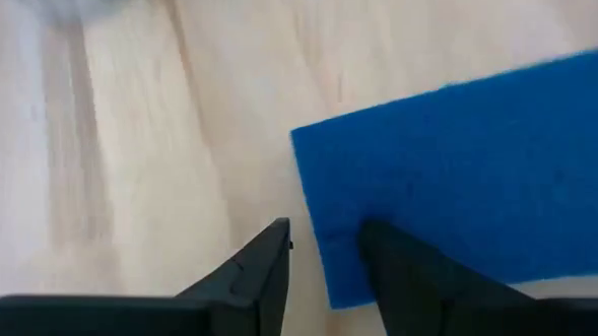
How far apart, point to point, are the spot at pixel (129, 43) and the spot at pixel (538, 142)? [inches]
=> 6.8
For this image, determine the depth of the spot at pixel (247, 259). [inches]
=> 2.8
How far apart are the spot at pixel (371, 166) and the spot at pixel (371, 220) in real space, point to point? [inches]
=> 0.9
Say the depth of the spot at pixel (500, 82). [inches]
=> 4.7
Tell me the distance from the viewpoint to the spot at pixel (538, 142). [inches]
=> 4.5
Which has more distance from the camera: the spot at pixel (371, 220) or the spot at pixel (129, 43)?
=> spot at pixel (129, 43)
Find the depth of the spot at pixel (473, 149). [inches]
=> 4.5
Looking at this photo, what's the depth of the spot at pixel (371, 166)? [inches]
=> 4.7
